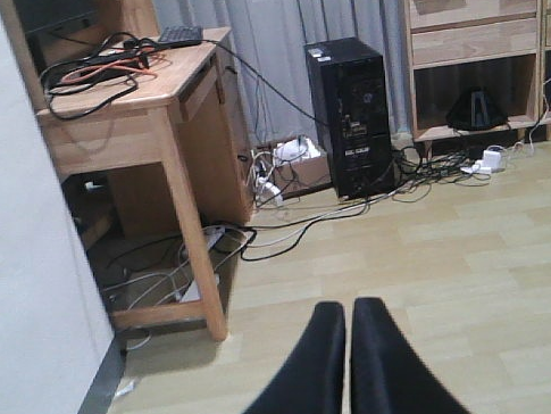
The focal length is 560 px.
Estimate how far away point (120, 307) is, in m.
1.659
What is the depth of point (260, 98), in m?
2.863
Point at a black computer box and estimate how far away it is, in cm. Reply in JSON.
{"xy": [344, 67], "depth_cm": 215.5}
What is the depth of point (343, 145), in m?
2.290
